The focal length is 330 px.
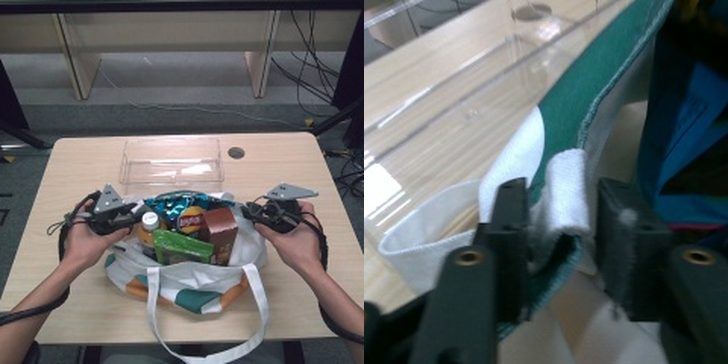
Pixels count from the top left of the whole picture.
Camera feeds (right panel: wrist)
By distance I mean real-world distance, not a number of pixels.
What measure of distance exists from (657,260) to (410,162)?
0.230 m

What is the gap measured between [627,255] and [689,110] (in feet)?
0.261

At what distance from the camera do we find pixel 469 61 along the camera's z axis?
1.157ft

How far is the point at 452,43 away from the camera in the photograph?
382mm

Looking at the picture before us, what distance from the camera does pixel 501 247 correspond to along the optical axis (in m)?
0.073

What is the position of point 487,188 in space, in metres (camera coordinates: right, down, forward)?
(-0.022, 0.003, 0.124)

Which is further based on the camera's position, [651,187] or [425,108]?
[425,108]

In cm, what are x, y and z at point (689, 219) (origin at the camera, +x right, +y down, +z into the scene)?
(6.1, 1.6, 14.1)

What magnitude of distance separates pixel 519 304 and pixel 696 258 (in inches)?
1.56

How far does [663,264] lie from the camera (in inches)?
2.77

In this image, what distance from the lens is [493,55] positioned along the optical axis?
0.356 metres

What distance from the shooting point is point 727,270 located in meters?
0.062

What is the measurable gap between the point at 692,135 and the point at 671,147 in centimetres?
1.0

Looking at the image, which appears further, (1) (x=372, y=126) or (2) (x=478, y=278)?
(1) (x=372, y=126)

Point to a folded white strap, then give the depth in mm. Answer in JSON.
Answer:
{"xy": [568, 188], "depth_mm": 89}

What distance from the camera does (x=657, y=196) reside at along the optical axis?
14.9cm

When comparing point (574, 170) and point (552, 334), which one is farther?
point (552, 334)

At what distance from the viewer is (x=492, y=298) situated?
5.6 centimetres
